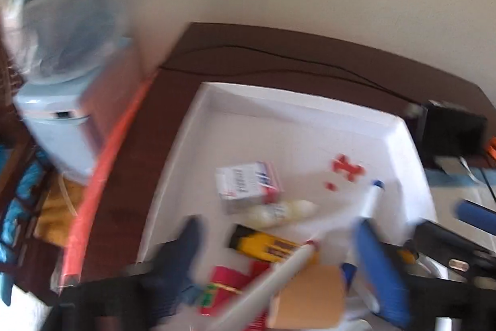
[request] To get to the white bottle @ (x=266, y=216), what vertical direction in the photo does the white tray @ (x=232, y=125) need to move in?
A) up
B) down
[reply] B)
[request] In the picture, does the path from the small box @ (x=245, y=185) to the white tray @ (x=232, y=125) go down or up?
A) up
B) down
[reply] A)
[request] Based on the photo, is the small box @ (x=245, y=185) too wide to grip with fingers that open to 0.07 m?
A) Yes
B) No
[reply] B)
